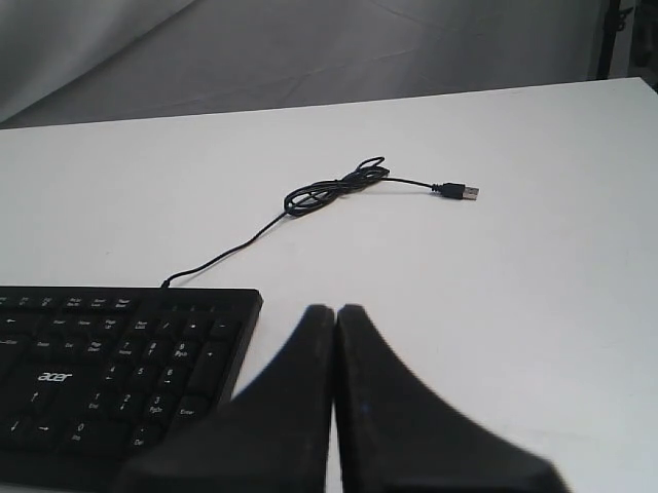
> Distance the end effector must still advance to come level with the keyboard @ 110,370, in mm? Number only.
171
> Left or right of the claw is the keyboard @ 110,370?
left
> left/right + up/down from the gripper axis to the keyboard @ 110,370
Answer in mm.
137 to the left; 124 down
